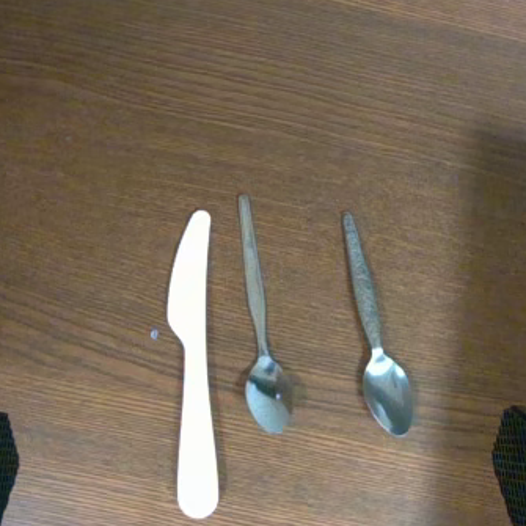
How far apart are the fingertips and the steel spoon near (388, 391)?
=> 0.221 m
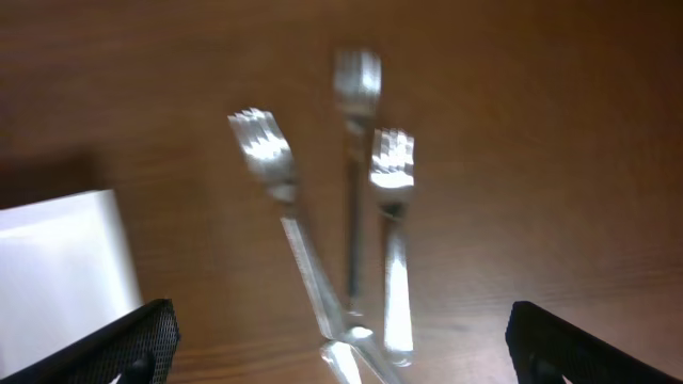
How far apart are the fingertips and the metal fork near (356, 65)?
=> 0.219 m
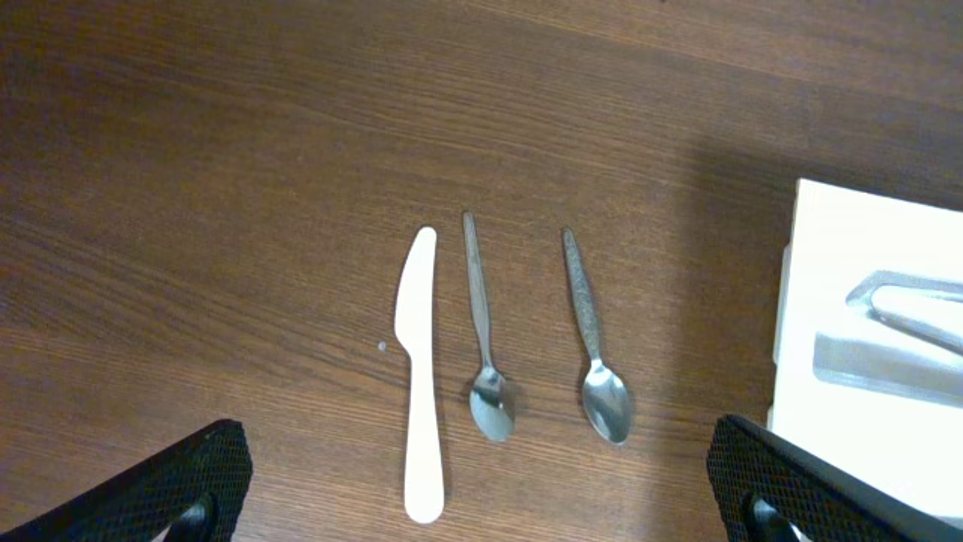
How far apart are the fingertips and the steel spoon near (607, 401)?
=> 0.220 m
